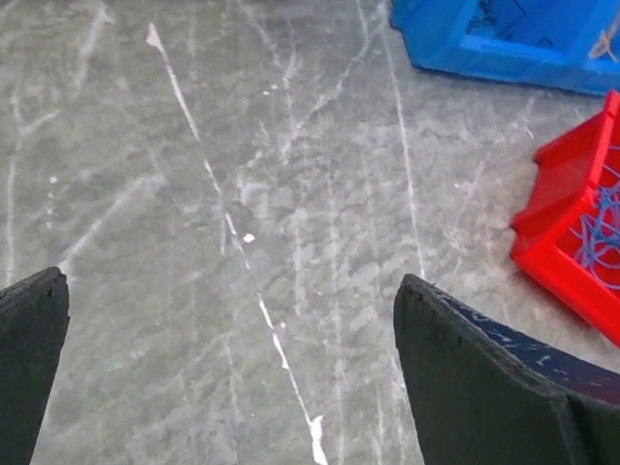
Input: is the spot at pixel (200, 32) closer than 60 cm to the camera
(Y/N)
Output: Y
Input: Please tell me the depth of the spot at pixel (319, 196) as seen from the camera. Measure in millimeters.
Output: Approximately 407 mm.
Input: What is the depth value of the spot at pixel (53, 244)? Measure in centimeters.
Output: It's about 30.5 cm away.
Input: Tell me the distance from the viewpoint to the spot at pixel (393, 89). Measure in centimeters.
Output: About 48.8 cm from the camera.
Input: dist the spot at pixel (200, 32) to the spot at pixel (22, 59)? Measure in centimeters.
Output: About 13.3 cm.
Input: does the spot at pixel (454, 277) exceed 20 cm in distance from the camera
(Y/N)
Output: Y
